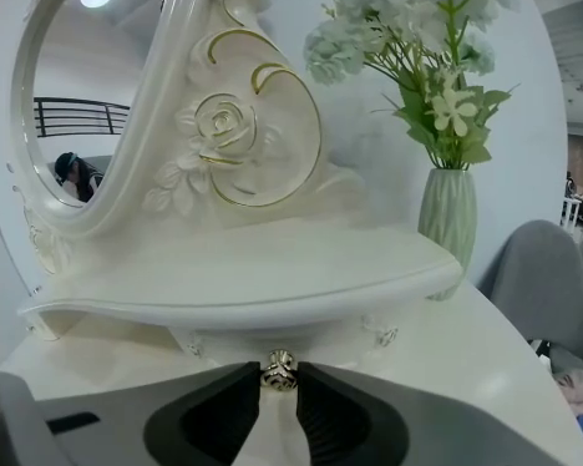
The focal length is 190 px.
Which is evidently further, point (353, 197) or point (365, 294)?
point (353, 197)

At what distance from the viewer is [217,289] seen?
83 mm

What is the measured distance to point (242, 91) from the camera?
155 millimetres

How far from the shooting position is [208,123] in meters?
0.151

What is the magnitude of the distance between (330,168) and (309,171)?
0.019 meters

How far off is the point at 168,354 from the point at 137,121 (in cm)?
25.1

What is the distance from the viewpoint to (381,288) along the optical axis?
0.068 metres

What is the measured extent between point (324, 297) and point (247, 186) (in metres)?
0.141

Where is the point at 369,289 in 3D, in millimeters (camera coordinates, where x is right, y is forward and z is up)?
(31, 69, -21)

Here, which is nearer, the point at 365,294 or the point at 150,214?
the point at 365,294

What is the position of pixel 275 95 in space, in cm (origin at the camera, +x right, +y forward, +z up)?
(-1.2, 15.5, 12.4)

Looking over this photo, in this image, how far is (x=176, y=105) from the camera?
15.5 cm

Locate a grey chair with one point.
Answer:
(572,283)

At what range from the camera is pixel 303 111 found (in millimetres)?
156

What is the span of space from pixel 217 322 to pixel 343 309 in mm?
52

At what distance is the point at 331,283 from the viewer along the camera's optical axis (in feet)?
0.242

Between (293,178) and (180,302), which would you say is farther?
(293,178)

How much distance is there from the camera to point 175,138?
0.556 feet
